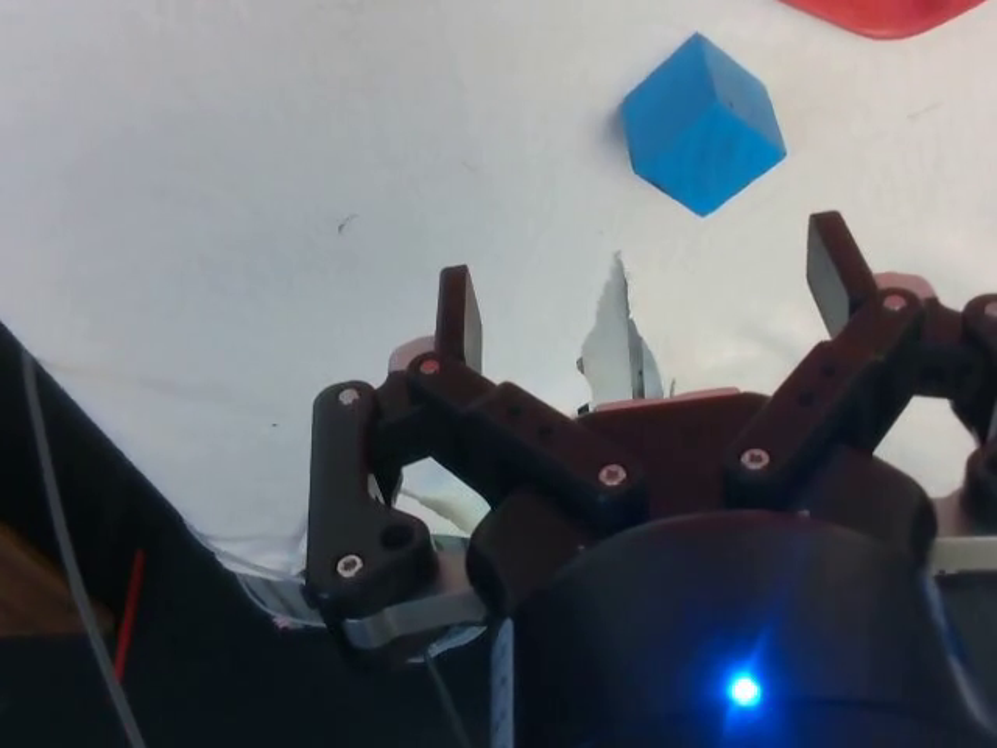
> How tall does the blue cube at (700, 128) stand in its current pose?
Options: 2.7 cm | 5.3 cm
5.3 cm
